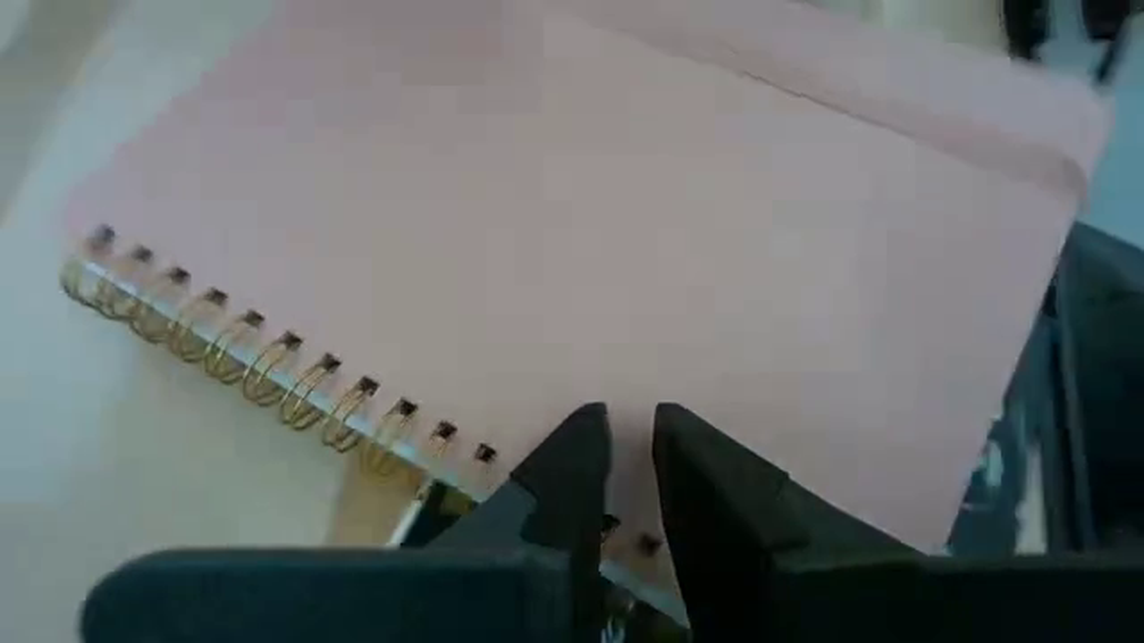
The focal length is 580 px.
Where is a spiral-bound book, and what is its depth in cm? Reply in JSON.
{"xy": [487, 213], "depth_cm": 13.4}
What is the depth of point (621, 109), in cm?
14.7
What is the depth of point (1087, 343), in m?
0.197
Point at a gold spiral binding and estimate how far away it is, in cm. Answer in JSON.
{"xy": [263, 393], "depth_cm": 11.4}
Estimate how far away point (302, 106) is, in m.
0.137
